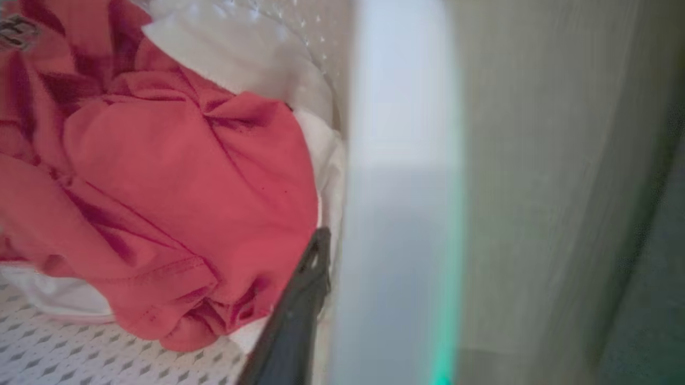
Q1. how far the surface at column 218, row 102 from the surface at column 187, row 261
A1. 8.5 cm

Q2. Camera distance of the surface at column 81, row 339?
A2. 15.6 cm

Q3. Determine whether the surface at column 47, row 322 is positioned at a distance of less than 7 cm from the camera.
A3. no

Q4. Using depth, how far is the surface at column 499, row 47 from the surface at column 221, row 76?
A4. 17.6 cm

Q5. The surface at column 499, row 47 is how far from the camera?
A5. 17.4 cm

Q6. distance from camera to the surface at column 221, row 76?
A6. 13.4 cm

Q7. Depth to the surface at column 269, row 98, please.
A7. 14.0 cm

